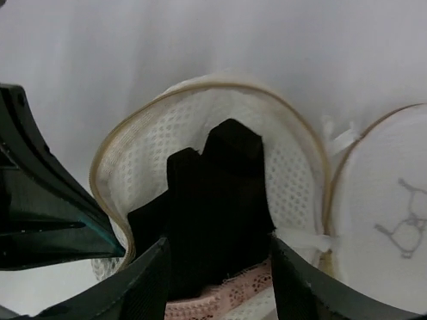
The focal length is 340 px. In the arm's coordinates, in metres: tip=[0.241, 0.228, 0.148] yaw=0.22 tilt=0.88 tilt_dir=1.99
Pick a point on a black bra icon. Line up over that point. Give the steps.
Black bra icon: at (410, 224)
Spot straight below the gripper: (238, 234)
Gap right in the image ≈ 0.118 m
Gap up in the image ≈ -0.002 m
Image right, in the arm's axes = (cos(yaw), sin(yaw)) = (cos(0.22), sin(0.22)) = (0.976, 0.218)
Image up, in the arm's axes = (-sin(yaw), cos(yaw)) = (-0.218, 0.976)
Move = gap right × image right + gap up × image up = 0.118 × (0.976, 0.218) + (-0.002) × (-0.218, 0.976) = (0.116, 0.024) m
New position = tip + move = (0.241, 0.228) + (0.116, 0.024) = (0.357, 0.252) m
Distance to move = √(0.116² + 0.024²) = 0.118 m
Lined up before the move (within 0.02 m)? 0.118 ≥ 0.02, so no
